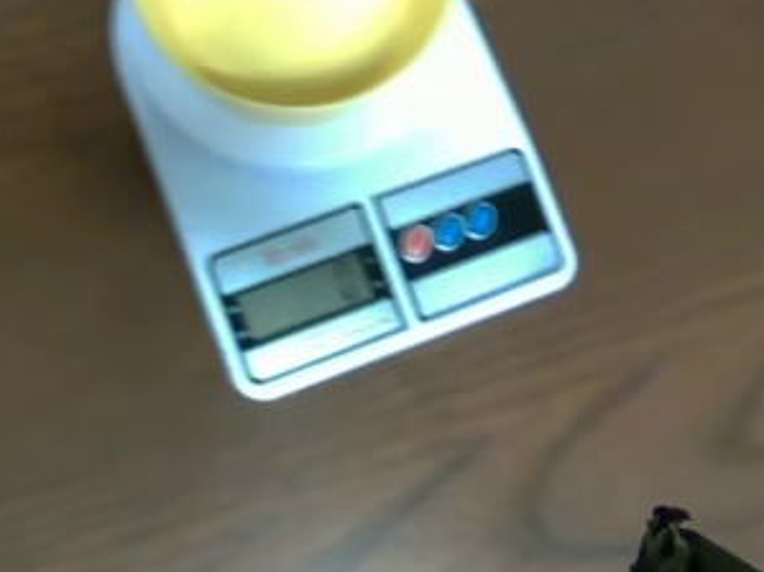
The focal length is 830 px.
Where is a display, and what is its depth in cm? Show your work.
Location: (318, 292)
Edges: (244, 319), (366, 274)
Size in pixels = sqrt((366 - 244)^2 + (319 - 274)^2) = 130 px
Actual size: about 5.3 cm
Depth = focal length * actual size / size in pixels = 830 * 5.3 / 130 = 33.8 cm
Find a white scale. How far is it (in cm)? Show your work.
Location: (369, 220)
Edges: (166, 204), (501, 79)
Size in pixels = sqrt((501 - 166)^2 + (204 - 79)^2) = 358 px
Actual size: about 15.2 cm
Depth = focal length * actual size / size in pixels = 830 * 15.2 / 358 = 35.2 cm
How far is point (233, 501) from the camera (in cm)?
33.5
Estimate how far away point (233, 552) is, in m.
0.331
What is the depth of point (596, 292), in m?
0.362
